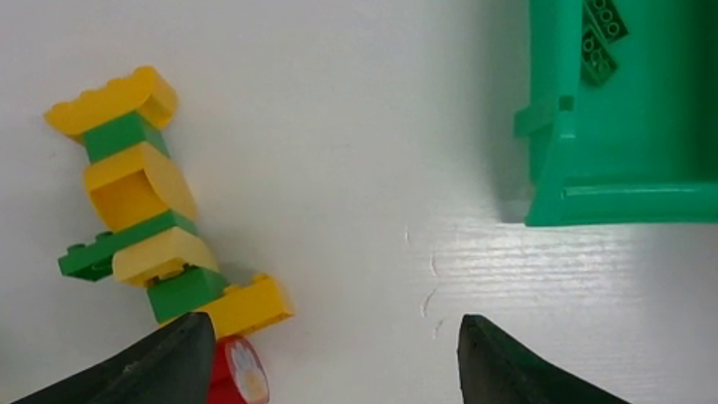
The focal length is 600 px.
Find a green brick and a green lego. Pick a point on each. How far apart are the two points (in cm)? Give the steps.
Green brick: pixel (118, 135), depth ~ 30.2 cm
Green lego: pixel (190, 289), depth ~ 30.4 cm
Difference in the image plane ~ 8.6 cm
Depth difference = 30.4 - 30.2 = 0.2 cm
Straight-line distance = sqrt(difference in the image plane**2 + depth difference**2) = sqrt(8.6**2 + 0.2**2) = 8.6 cm
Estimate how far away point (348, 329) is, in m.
0.349
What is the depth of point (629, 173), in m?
0.339
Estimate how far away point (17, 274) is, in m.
0.348
